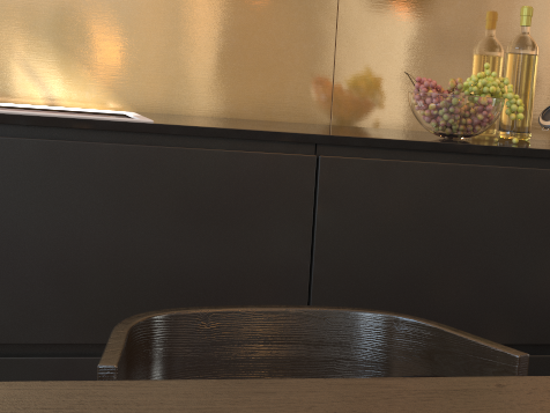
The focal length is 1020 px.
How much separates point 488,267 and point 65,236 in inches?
33.6

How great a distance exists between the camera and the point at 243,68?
2.67m

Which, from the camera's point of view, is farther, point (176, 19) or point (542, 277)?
point (176, 19)

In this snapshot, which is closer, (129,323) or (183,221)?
(129,323)

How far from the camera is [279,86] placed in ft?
8.85

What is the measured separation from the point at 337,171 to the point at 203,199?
0.27 meters

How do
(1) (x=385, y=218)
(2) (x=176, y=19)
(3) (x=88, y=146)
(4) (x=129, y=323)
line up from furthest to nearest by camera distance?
(2) (x=176, y=19) > (1) (x=385, y=218) > (3) (x=88, y=146) > (4) (x=129, y=323)

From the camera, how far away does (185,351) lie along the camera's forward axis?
4.47ft

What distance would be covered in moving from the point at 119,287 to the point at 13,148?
12.2 inches

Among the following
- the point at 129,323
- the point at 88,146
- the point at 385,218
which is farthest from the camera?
the point at 385,218

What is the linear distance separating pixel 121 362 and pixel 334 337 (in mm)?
390

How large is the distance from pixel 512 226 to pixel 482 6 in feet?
2.89

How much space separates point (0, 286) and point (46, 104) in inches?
30.4

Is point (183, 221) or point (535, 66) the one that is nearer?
point (183, 221)

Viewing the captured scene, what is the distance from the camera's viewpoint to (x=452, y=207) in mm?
2084

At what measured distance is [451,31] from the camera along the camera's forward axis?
2.78 m

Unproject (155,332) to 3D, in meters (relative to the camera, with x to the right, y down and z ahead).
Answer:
(-0.15, 0.16, 1.33)

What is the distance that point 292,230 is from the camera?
2022 millimetres

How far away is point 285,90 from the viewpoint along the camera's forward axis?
8.87 ft

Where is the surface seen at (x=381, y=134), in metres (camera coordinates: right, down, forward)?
(0.23, -0.15, 2.25)

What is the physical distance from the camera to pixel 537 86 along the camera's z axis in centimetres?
284

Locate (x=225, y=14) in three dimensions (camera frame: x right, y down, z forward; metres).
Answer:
(-0.12, -0.47, 2.65)

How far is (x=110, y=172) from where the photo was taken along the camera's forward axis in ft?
6.36
